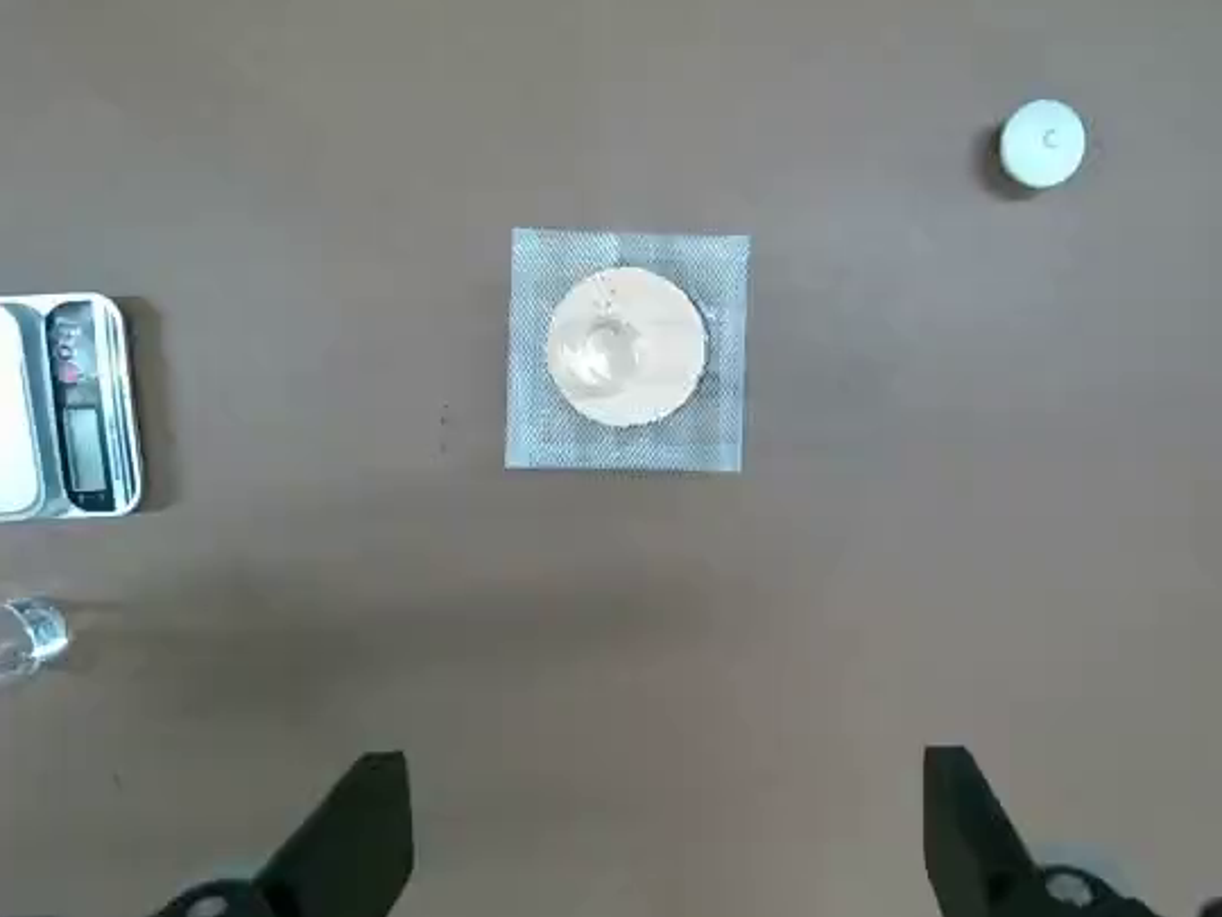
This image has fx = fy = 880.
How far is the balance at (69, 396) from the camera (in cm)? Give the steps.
Real size ~ 14.8 cm
Edges: (69, 295), (69, 517)
Size in the image = 517 - 295 = 222 px
Depth = focal length * real size / size in the image = 880 * 14.8 / 222 = 58.7 cm
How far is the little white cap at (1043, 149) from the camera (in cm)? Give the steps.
Real size ~ 5.2 cm
Edges: (1043, 100), (1043, 186)
Size in the image = 186 - 100 = 86 px
Depth = focal length * real size / size in the image = 880 * 5.2 / 86 = 53.2 cm
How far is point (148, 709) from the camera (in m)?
0.619
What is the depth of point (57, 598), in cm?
61.2
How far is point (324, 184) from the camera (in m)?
0.583
